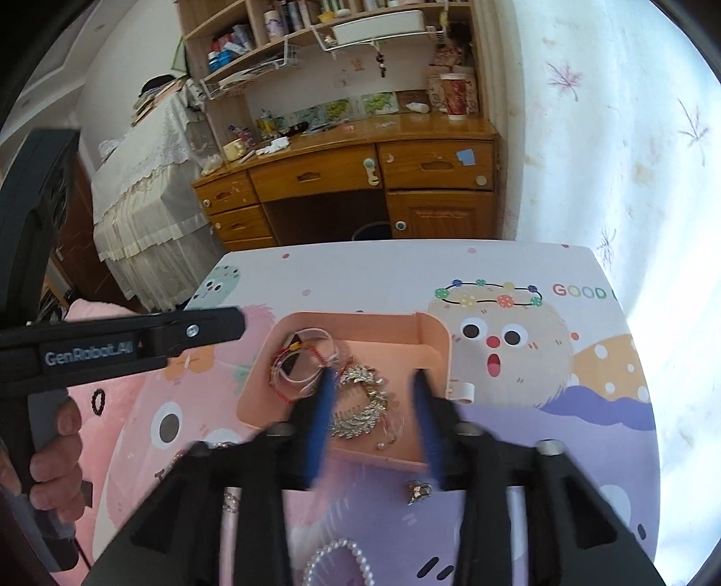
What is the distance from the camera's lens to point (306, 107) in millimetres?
1063

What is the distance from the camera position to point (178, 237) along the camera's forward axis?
103.0cm

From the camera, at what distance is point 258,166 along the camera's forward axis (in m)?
0.82

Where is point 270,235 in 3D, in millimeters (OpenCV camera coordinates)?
(-424, -309, 1059)

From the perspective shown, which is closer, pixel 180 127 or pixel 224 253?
pixel 180 127

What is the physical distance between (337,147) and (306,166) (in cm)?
13.4

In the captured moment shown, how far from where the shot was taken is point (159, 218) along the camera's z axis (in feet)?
3.21

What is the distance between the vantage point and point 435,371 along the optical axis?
25.1cm

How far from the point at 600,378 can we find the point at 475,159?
0.66 meters

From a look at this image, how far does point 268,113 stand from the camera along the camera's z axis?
1.08m

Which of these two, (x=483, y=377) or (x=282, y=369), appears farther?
(x=282, y=369)

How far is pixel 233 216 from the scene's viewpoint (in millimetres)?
1017

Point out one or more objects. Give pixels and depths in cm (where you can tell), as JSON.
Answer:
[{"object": "peach jewelry box", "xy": [387, 328], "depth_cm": 26.6}, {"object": "dark bead ring", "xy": [97, 401]}, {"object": "small gold brooch", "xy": [418, 492], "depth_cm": 17.2}, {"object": "wooden desk", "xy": [352, 176], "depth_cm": 78.6}, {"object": "rhinestone leaf hair comb", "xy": [367, 410], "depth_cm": 22.5}]

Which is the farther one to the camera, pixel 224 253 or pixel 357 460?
pixel 224 253

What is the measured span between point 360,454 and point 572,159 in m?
0.48

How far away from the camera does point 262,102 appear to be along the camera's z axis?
3.440ft

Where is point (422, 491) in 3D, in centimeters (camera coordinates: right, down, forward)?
(3.7, 13.4, 17.2)

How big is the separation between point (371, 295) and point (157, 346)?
0.28 m
